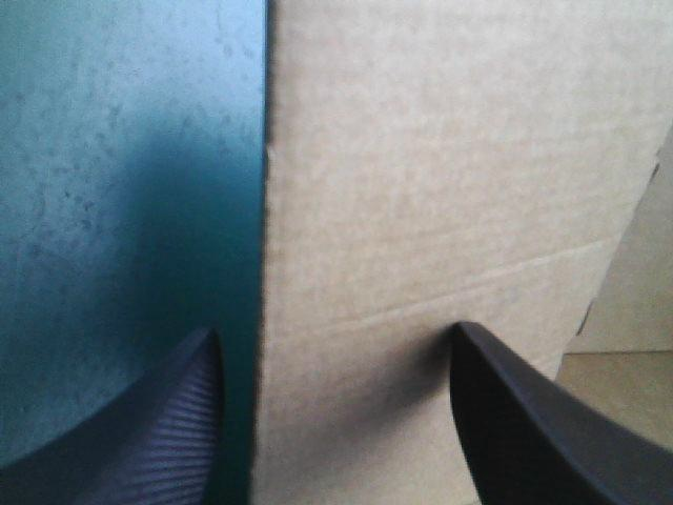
Question: Verify: the point at (x=153, y=37) has smaller depth from the camera than the point at (x=549, y=121). Write 1 for yes and 0 for no.
Answer: 0

Question: Give me the depth of the point at (x=366, y=262). Use a full sentence.
Answer: The camera is separated from the point at (x=366, y=262) by 9 centimetres.

Question: Figure out whether the point at (x=62, y=406) or the point at (x=225, y=147) is nearer the camera. Use a full sentence.
Answer: Looking at the point at (x=225, y=147) and the point at (x=62, y=406), the camera sits closer to the point at (x=62, y=406).

Question: Is the point at (x=168, y=281) less than 10 centimetres out from the lens? Write 1 for yes and 0 for no.
Answer: 0

Question: Estimate depth: the point at (x=495, y=411). Use a full sentence.
Answer: In camera coordinates, the point at (x=495, y=411) has a depth of 9 centimetres.

